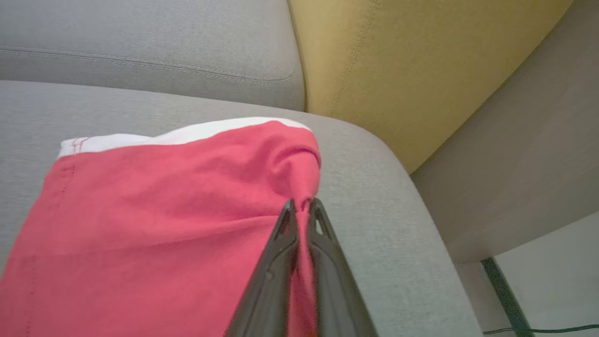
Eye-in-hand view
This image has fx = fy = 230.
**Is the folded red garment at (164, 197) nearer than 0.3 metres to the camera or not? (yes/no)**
Yes.

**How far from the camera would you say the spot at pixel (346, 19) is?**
0.333 metres.

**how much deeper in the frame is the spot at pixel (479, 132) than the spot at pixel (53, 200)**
0.286 metres.

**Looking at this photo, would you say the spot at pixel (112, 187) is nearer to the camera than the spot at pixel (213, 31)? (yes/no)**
Yes.

